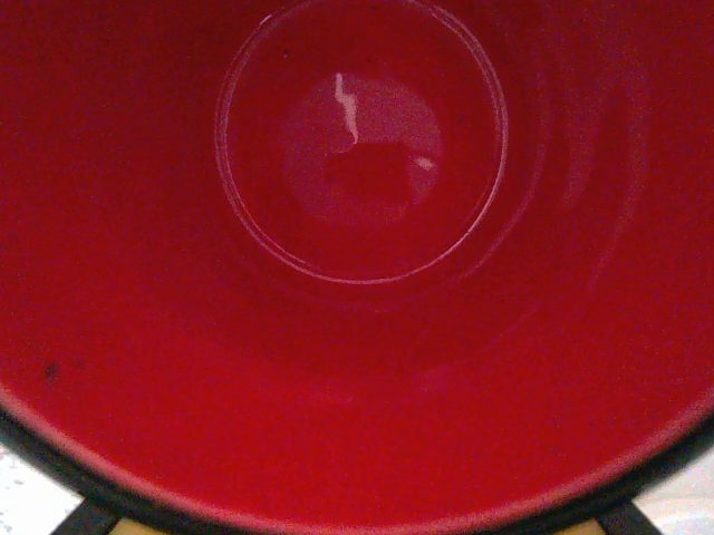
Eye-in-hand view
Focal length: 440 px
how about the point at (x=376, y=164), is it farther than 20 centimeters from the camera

no

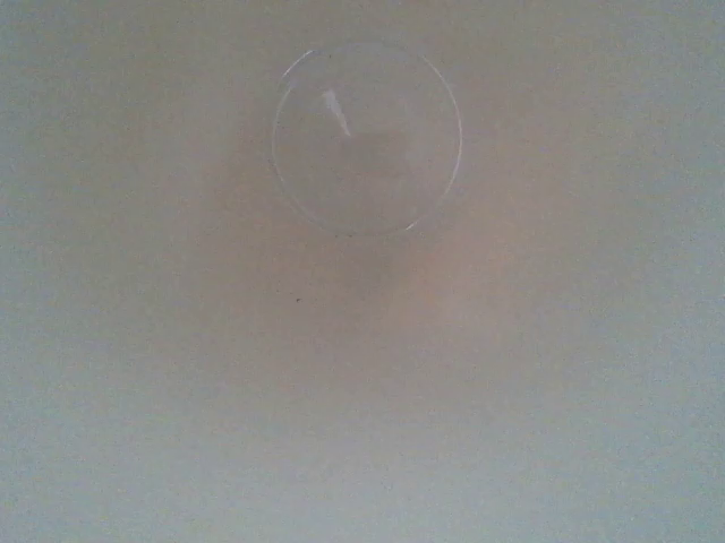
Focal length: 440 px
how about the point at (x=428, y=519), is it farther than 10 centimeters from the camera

no

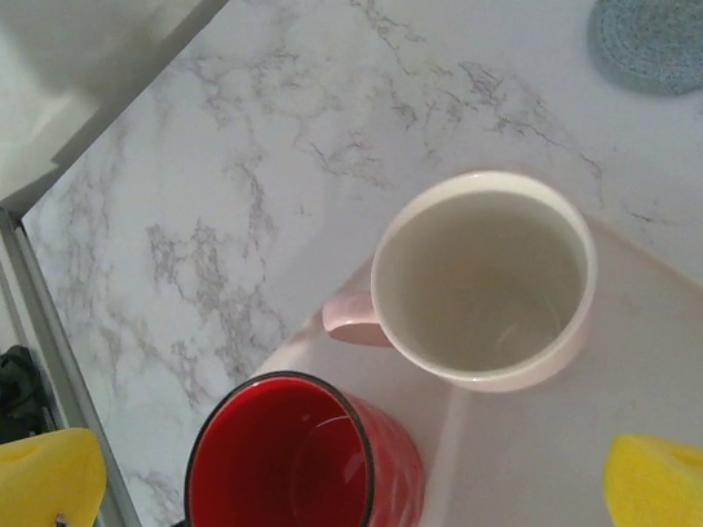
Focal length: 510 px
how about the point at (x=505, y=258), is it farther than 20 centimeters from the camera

yes

